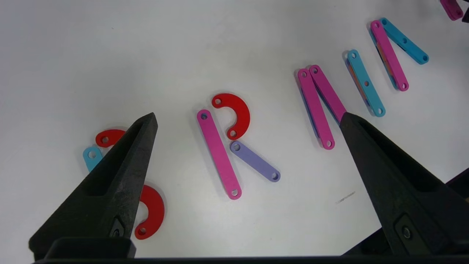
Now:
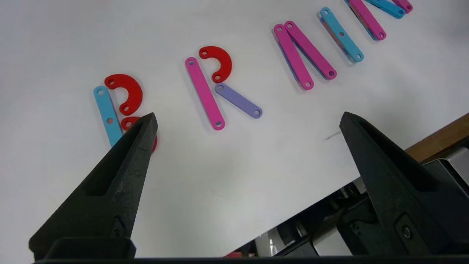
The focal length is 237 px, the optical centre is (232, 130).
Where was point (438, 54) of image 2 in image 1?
[452, 109]
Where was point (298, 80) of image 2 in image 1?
[319, 136]
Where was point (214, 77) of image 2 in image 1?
[229, 133]
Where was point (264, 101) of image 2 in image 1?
[283, 162]
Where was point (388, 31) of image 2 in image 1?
[411, 82]
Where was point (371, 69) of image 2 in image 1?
[390, 125]
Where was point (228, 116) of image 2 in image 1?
[244, 180]
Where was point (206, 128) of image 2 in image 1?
[219, 194]
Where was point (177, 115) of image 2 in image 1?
[186, 180]
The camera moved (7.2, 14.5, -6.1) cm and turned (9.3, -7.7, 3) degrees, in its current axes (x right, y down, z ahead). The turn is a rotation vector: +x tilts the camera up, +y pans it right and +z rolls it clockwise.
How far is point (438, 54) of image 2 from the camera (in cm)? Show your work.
Same point in image 1: (452, 109)
Lens distortion: small
Corrected for the turn = (452, 109) rotated by (-9.3, 7.7, -3) degrees = (518, 133)
Parallax in x = 518 − 438 = 80 px
Pixels from centre = 518 − 232 = 286 px
Depth = (focal length × move right − pixels from centre × move ahead) / parallax = (237 × 7.2 − 286 × (-6.1)) / 80 = (1706.4 − (-1744.6)) / 80 = 3451 / 80 = 43.1 cm
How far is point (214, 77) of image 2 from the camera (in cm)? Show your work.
Same point in image 1: (229, 133)
Lens distortion: small
Corrected for the turn = (229, 133) rotated by (-9.3, 7.7, -3) degrees = (262, 171)
Parallax in y = 171 − 77 = 94 px
Pixels from centre = 171 − 130 = 41 px
Depth = (focal length × move down − pixels from centre × move ahead) / parallax = (237 × 14.5 − 41 × (-6.1)) / 94 = (3436.5 − (-250.1)) / 94 = 3686.6 / 94 = 39.2 cm
